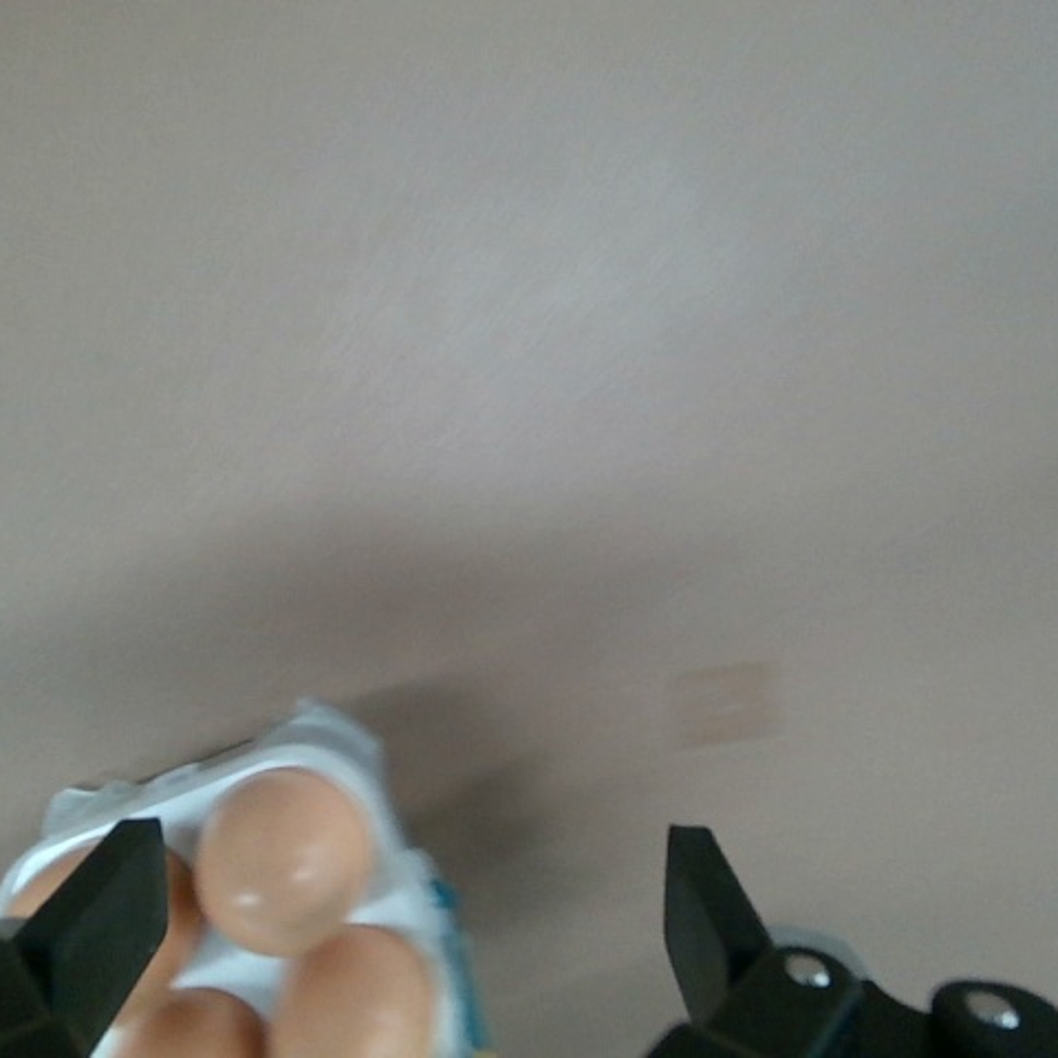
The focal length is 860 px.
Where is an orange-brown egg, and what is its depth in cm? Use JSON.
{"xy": [285, 858], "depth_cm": 19.1}
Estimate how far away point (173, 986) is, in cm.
20.0
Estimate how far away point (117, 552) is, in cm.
24.0
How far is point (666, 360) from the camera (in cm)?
24.2
